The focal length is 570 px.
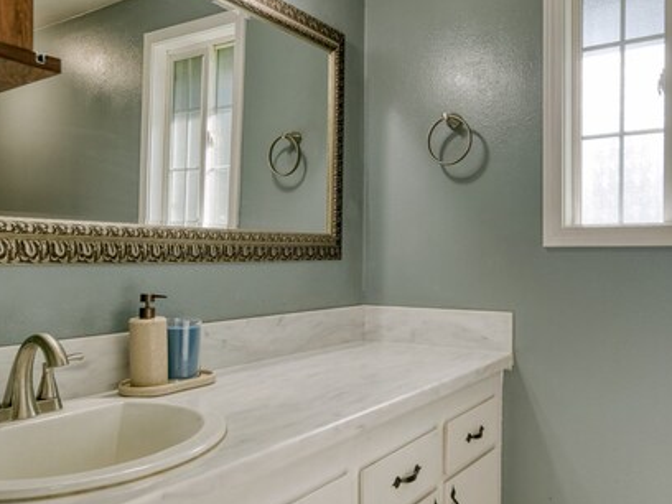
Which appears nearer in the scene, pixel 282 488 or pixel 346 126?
pixel 282 488

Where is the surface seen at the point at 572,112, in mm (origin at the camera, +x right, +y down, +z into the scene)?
(811, -477, 1899)

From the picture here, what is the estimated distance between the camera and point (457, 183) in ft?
6.83

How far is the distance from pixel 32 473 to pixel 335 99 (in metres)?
1.56

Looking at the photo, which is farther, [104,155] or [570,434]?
[570,434]

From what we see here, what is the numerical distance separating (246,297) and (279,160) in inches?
18.9

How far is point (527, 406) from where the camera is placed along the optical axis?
191 centimetres

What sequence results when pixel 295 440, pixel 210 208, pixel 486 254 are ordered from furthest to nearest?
pixel 486 254 → pixel 210 208 → pixel 295 440

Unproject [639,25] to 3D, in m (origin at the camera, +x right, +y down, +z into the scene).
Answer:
(1.01, -0.75, 1.82)

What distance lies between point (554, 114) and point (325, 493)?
1.41 meters

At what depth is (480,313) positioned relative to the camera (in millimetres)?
2007

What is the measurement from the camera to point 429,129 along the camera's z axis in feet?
7.07

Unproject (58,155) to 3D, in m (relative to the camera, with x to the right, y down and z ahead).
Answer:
(-0.62, -0.22, 1.32)

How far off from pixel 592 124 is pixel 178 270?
1.43 metres

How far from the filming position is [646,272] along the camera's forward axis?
1714 millimetres

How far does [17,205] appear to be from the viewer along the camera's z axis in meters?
1.24

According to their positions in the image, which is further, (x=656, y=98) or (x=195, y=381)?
(x=656, y=98)

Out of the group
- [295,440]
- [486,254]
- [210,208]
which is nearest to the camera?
[295,440]

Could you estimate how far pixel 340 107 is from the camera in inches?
85.7

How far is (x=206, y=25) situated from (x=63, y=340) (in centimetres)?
94

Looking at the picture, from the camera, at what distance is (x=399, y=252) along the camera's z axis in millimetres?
2226

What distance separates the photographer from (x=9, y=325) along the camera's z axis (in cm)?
123

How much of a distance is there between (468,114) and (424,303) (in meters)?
0.72
